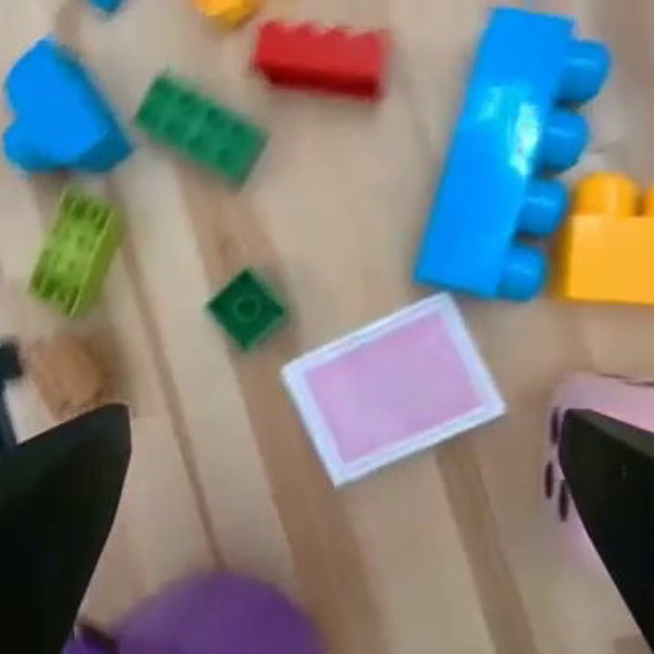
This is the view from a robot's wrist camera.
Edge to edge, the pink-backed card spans ninety millimetres.
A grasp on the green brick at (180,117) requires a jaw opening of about thirty millimetres.
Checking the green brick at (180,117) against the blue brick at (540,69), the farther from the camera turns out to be the green brick.
